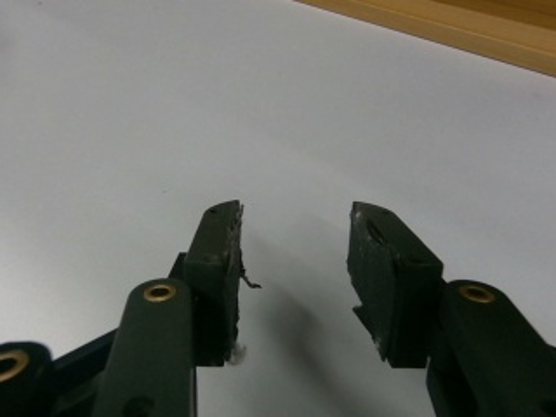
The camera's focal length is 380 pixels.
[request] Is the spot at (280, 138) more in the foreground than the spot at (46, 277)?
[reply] no
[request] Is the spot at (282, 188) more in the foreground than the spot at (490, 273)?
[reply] no
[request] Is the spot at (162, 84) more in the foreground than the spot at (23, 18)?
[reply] yes
